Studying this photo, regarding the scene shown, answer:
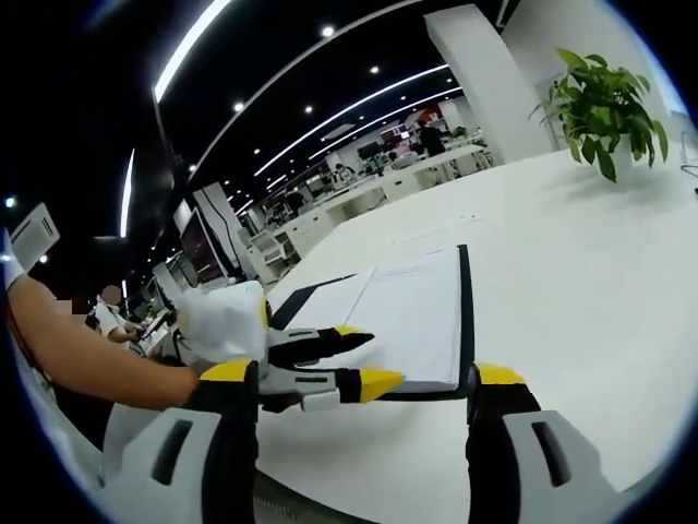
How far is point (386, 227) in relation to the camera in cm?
79.8

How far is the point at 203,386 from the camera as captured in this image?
0.098 meters

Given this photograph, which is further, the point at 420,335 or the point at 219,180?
the point at 219,180

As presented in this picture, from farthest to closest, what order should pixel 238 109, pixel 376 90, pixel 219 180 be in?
pixel 219 180 > pixel 376 90 > pixel 238 109

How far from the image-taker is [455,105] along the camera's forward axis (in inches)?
201.52

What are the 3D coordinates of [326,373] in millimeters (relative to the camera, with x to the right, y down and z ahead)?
(-27, 91, 180)

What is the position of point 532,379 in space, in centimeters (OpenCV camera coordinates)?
(16.0, 10.3, 14.7)

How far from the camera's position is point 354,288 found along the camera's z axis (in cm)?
47.5

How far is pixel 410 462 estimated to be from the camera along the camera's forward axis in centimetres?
14.1

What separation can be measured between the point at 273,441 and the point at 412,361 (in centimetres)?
20.4

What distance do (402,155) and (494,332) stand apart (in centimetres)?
441.6

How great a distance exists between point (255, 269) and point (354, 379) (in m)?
3.891

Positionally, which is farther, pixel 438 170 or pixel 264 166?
pixel 264 166

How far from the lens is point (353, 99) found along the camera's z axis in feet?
13.488

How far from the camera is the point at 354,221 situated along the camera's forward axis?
117.6 cm

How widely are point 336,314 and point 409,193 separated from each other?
86.43 inches

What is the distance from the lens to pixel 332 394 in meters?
0.164

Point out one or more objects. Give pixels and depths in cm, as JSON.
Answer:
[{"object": "folder", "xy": [420, 307], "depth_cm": 31.3}]
